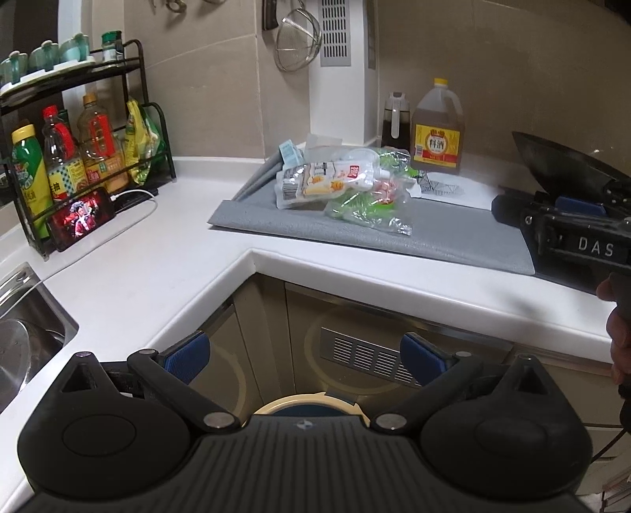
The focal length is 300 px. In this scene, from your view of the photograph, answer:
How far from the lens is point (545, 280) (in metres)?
0.328

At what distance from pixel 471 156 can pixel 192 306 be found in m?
0.754

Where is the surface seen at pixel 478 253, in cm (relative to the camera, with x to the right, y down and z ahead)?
(23.4, -1.8, 36.4)

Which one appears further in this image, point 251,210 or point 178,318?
point 251,210

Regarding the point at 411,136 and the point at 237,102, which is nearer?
the point at 237,102

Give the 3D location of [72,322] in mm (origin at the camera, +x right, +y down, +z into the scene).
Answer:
(-323, 77, 299)

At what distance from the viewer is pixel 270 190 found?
541 millimetres

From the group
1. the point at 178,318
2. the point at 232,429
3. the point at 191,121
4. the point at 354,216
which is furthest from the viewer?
the point at 191,121

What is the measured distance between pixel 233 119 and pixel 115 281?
417mm

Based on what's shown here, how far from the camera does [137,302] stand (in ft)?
1.068

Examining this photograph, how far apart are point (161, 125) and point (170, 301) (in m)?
0.526

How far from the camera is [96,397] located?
5.7cm

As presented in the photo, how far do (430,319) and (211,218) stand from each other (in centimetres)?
36.3

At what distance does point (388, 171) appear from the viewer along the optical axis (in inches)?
17.36

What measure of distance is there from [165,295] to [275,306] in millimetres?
191

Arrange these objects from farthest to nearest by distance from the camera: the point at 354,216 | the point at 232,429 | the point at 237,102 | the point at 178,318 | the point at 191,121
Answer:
the point at 191,121
the point at 237,102
the point at 354,216
the point at 178,318
the point at 232,429

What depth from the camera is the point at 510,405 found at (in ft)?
0.185

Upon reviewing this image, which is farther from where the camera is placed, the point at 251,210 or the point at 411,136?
the point at 411,136

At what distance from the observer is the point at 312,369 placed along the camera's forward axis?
1.787ft

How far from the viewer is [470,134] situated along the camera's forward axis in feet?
2.107

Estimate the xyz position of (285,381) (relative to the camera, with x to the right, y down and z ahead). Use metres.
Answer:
(-0.054, 0.248, 0.602)

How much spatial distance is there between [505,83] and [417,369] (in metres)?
0.782

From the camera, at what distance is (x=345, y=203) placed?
44.6 centimetres
